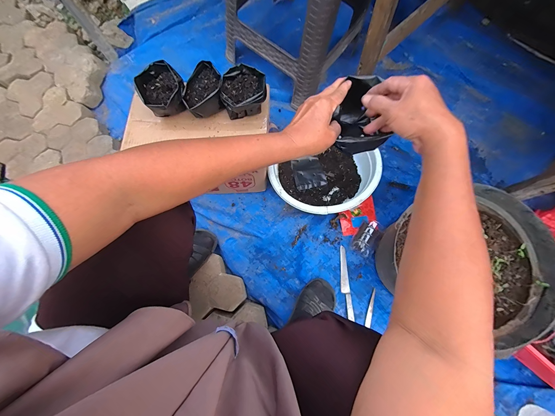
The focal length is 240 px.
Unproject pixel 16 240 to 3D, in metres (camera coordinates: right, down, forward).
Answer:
(-0.167, 0.021, 0.154)

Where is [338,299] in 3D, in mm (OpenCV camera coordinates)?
(168, 253, 666)

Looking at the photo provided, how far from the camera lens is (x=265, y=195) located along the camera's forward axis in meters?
0.769

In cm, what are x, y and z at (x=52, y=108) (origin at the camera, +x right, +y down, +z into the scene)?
(-78.9, -35.1, 84.4)

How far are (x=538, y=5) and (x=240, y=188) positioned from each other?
1273 mm

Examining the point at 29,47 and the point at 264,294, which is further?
the point at 29,47

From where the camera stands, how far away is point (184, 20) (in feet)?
2.996

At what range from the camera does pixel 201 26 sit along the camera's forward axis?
2.937 ft

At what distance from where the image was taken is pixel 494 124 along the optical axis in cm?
81.4

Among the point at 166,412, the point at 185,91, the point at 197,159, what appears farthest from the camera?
the point at 185,91

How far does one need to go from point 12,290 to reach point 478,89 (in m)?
1.206

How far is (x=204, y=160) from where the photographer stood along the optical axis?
25.6 cm

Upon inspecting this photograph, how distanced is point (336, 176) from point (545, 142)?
711 mm

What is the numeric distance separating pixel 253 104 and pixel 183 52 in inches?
20.25

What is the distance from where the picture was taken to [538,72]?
0.891 m

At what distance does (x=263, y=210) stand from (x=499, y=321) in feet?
2.026

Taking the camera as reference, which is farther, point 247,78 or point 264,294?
point 264,294

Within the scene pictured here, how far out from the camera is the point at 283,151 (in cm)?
30.7

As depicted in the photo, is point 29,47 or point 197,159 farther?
point 29,47

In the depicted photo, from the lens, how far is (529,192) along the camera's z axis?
64.3cm

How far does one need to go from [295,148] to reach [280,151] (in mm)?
22

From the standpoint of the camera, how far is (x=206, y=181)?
0.872ft

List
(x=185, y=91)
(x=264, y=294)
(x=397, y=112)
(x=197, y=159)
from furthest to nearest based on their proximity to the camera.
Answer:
(x=264, y=294) > (x=185, y=91) > (x=397, y=112) > (x=197, y=159)
